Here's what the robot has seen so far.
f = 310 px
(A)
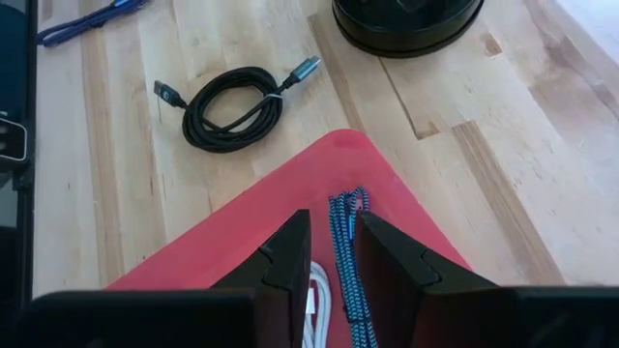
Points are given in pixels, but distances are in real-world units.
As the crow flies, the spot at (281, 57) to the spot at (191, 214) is 6.4 inches.
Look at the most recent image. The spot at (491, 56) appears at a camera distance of 9.7 inches.
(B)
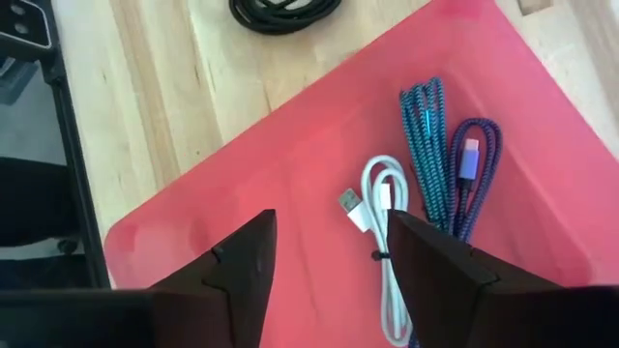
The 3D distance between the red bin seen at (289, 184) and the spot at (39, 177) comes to 31.0 inches.
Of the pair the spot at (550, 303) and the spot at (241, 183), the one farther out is the spot at (241, 183).
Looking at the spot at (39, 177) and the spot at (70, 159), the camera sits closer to the spot at (70, 159).
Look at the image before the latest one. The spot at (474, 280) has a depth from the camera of 2.5 inches.
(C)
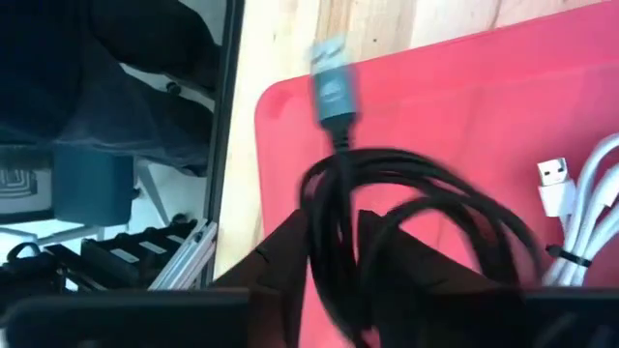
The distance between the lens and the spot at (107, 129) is 26.1 inches.
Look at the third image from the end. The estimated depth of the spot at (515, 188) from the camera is 8.5 inches.
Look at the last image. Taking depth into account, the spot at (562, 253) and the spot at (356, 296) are 5.1 inches apart.
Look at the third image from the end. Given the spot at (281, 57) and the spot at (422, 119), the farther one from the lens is the spot at (281, 57).
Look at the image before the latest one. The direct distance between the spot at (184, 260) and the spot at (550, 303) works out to 10.0 inches.
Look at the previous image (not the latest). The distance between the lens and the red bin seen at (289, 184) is 9.2 inches.
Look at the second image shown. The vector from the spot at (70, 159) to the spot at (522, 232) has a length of 14.5 inches.
